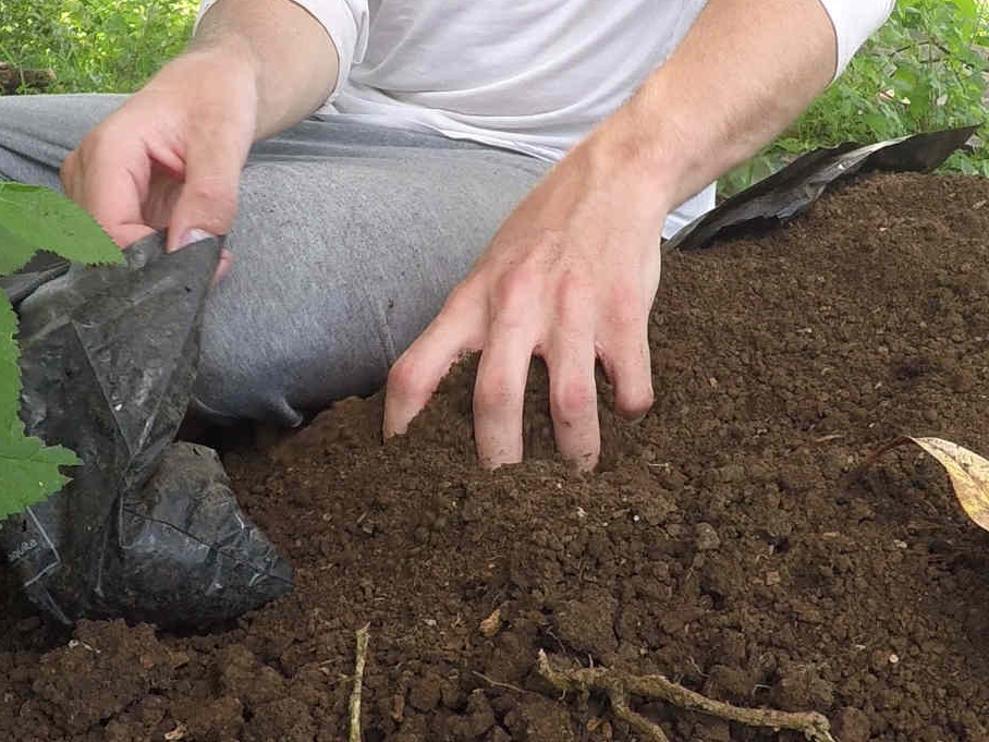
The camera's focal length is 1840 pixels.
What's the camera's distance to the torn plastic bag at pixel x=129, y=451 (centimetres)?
95.9 cm
